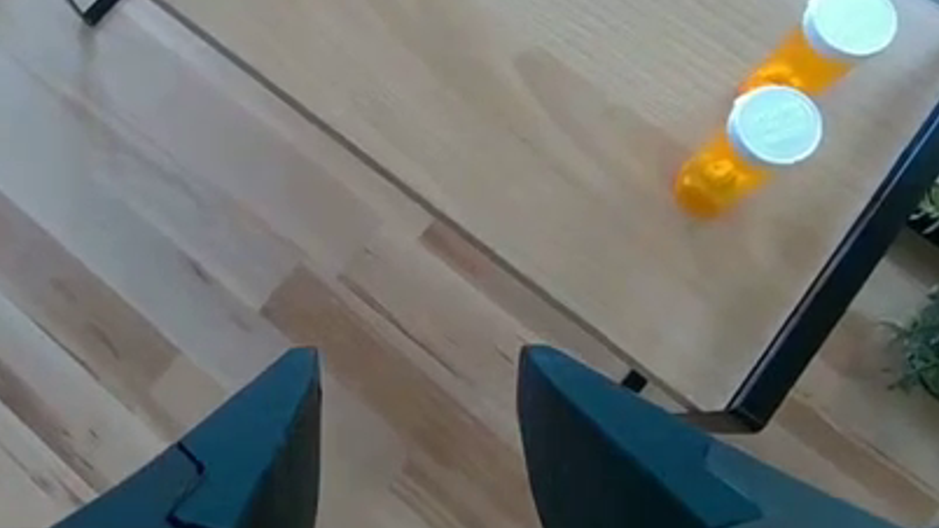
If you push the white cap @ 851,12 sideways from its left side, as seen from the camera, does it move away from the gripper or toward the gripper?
away from the gripper
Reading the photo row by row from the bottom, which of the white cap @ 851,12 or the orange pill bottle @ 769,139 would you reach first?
the orange pill bottle
